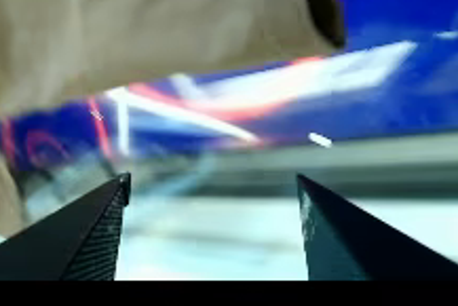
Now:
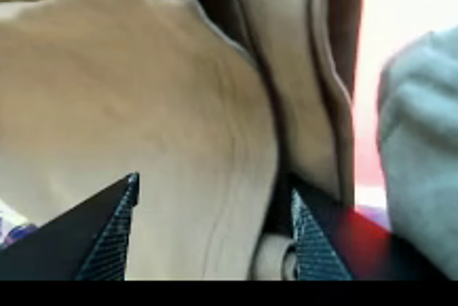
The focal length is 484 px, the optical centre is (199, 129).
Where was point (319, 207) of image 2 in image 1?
on the gripper
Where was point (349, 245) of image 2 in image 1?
on the gripper
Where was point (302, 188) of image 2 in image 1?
on the gripper
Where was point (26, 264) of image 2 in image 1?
on the gripper
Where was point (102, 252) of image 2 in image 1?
on the gripper
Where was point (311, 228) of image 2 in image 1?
on the gripper
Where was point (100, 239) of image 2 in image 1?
on the gripper
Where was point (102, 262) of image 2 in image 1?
on the gripper
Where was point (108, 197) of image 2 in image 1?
on the gripper
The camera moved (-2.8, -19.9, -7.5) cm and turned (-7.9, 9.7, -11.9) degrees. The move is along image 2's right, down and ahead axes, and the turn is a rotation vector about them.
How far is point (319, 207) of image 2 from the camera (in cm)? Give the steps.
Match in image 1: it moves with the camera, so can't triangulate
Depth ≈ 13.7 cm
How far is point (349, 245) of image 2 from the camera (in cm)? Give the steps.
Match in image 1: it moves with the camera, so can't triangulate
Depth ≈ 11.6 cm
